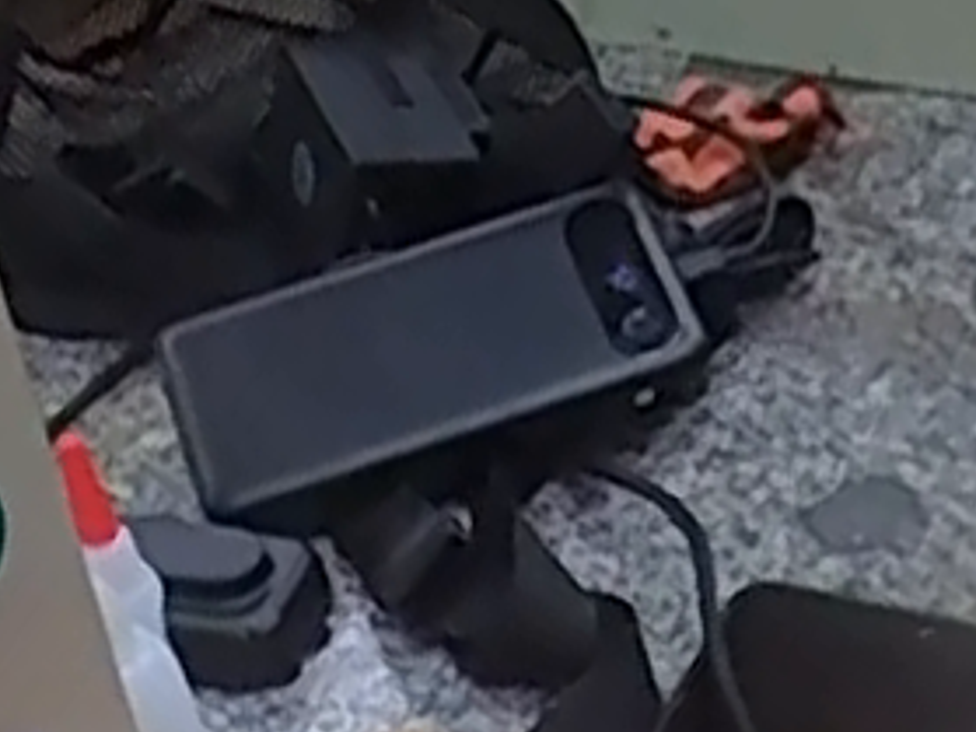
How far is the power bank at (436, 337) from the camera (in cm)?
61.5
